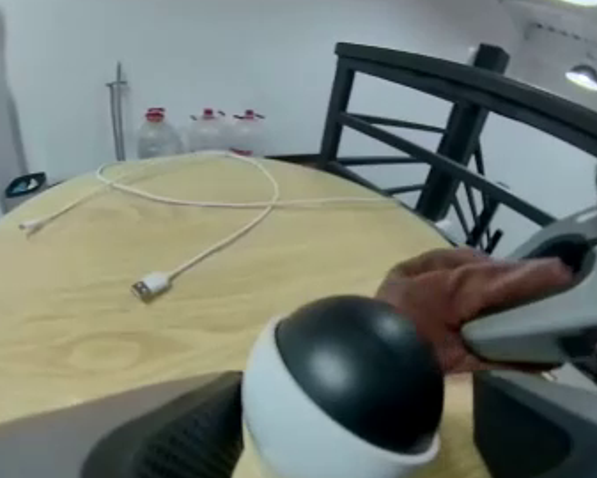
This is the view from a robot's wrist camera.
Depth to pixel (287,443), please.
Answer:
8.6 cm
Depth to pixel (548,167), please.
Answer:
180.3 cm
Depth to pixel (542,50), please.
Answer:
199.5 cm
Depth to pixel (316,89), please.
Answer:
193.2 cm
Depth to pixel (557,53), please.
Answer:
186.6 cm
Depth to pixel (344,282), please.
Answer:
24.1 cm
